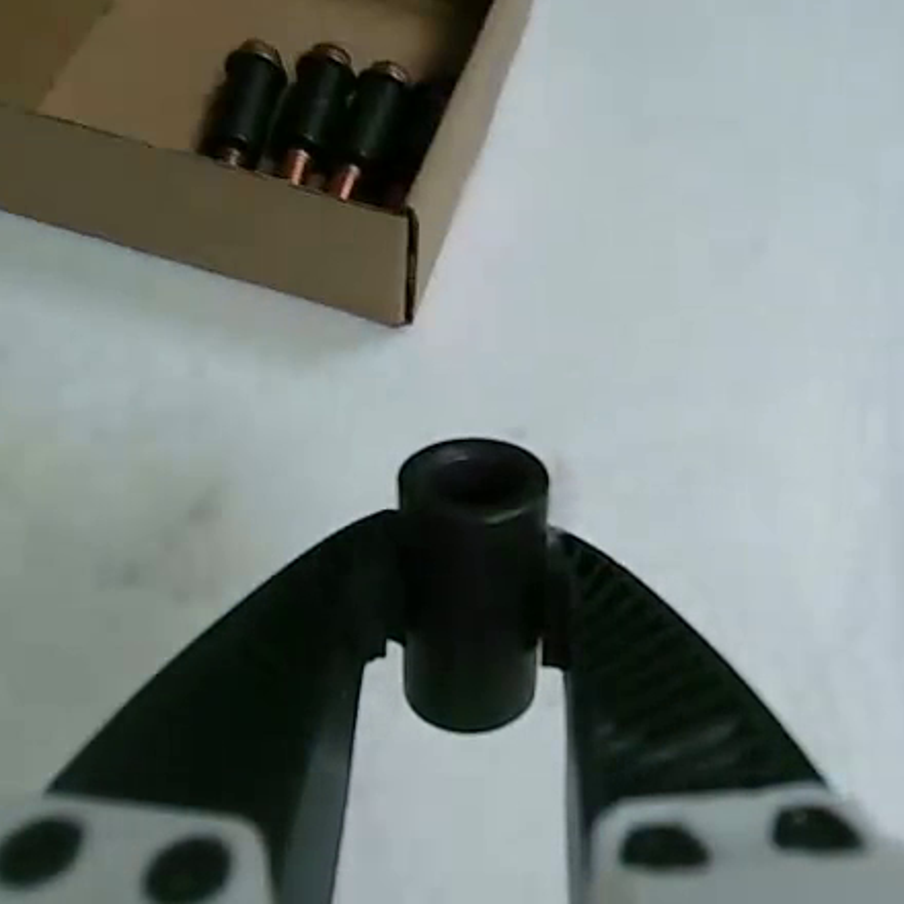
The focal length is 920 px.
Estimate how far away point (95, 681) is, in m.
0.245
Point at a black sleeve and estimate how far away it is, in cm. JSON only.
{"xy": [475, 537], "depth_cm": 12.3}
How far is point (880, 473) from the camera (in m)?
0.308
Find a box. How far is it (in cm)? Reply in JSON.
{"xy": [138, 227], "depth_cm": 30.0}
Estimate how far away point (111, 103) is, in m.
0.346
